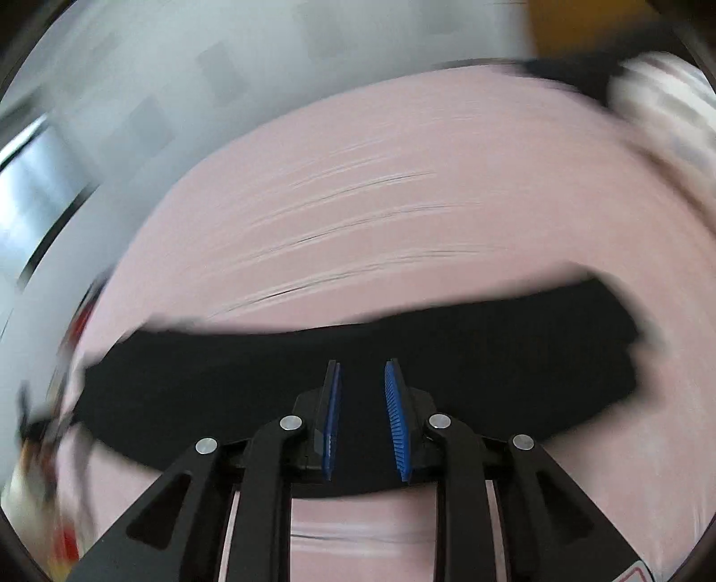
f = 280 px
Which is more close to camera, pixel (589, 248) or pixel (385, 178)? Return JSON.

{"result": "pixel (589, 248)"}

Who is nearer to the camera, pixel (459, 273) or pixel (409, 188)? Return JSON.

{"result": "pixel (459, 273)"}

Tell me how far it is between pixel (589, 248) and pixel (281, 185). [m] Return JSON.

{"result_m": 0.506}

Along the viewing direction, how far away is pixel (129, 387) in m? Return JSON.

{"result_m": 0.281}

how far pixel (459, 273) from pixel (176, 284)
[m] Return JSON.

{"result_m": 0.455}

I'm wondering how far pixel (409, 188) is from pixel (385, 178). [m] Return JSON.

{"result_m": 0.051}

